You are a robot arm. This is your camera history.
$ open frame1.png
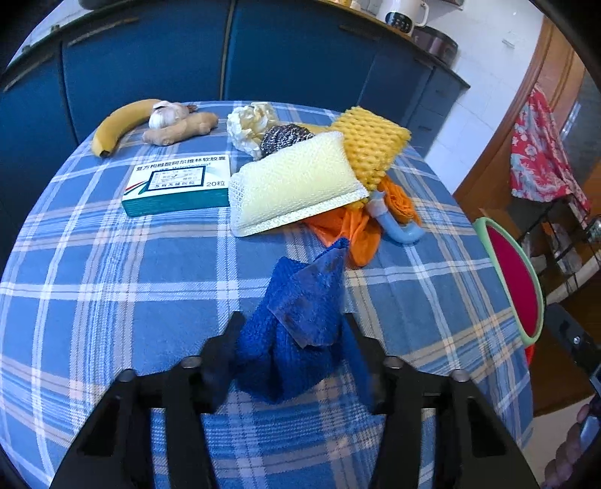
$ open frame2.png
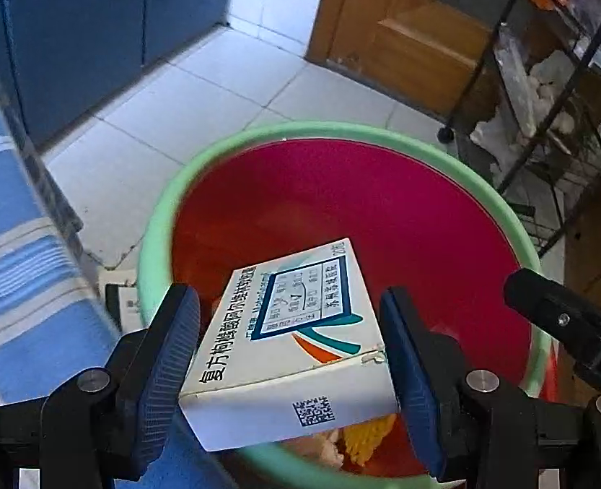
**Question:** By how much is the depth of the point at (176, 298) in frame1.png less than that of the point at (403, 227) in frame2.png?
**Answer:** 22.8 cm

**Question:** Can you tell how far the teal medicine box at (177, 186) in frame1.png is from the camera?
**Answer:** 15.3 cm

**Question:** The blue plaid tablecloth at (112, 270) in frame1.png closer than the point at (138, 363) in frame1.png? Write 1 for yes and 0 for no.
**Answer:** 0

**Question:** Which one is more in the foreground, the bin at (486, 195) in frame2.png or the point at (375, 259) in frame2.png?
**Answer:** the bin at (486, 195) in frame2.png

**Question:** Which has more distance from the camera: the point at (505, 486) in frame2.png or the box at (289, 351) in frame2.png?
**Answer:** the box at (289, 351) in frame2.png

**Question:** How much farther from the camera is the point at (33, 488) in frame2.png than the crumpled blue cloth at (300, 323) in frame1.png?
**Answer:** 2.7 cm

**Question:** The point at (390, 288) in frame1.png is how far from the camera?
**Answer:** 16.2 cm

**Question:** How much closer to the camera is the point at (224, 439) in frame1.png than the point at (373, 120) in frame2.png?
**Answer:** 110.3 cm

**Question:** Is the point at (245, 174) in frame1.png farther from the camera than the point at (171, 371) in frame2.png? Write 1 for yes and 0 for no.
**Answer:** 1

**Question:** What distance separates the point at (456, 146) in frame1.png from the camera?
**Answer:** 99.9 cm

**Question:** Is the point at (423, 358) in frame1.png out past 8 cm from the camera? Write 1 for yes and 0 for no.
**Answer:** 1

